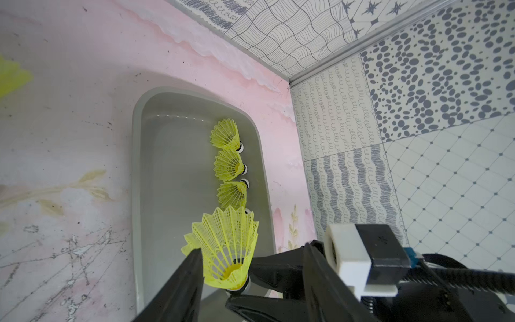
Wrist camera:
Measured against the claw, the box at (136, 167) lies left.
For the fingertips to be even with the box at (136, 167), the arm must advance 0.12 m.
